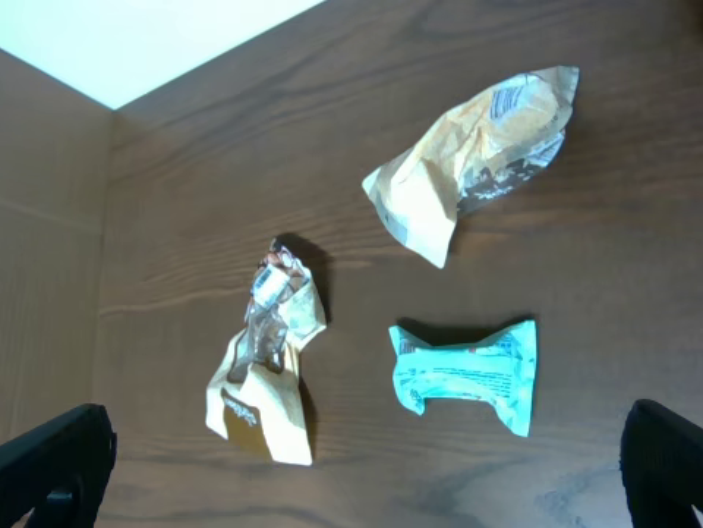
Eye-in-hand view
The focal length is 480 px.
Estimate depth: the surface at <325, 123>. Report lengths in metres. Close to 0.548 metres.
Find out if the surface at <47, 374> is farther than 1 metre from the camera nope
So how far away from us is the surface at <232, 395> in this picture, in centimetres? 48.5 centimetres or so.
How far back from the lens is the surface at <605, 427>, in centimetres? About 35.8 centimetres.
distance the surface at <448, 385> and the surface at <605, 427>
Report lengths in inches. That's roughly 4.6 inches.
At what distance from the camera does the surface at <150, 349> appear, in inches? Maybe 24.1 inches.
